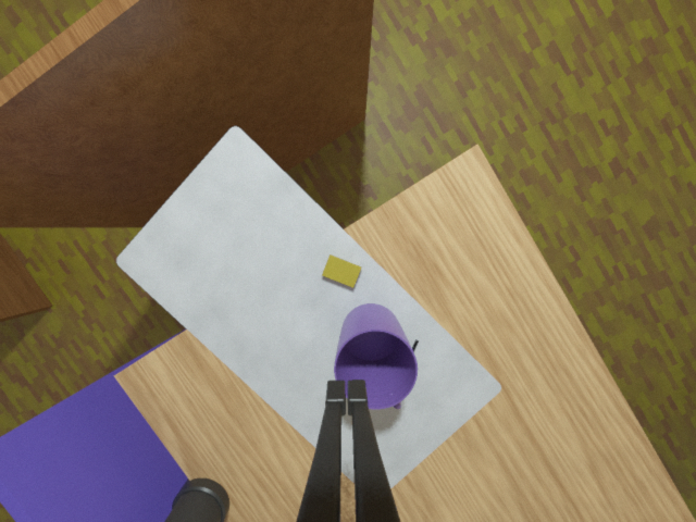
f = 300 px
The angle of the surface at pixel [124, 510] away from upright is 0°.
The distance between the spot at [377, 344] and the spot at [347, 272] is 122 mm.
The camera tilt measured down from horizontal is 84°.
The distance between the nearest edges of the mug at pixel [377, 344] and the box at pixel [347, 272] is 30 mm.
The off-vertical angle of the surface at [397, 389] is 0°.
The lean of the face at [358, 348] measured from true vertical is 89°.
